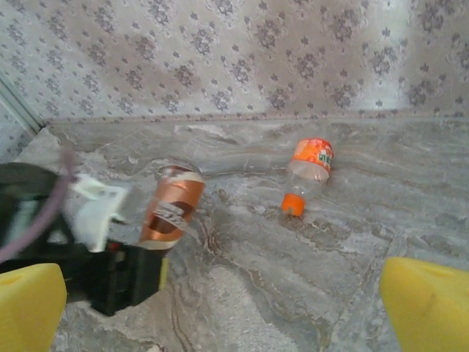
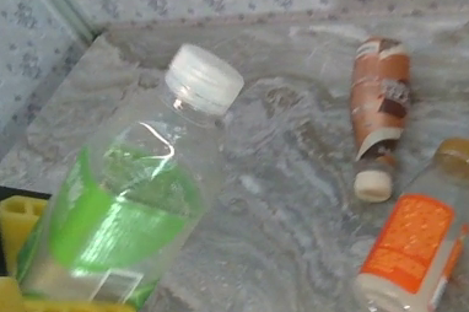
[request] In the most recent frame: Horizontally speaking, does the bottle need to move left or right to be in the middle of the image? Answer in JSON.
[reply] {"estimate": "right"}
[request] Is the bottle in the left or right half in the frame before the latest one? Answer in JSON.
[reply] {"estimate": "right"}
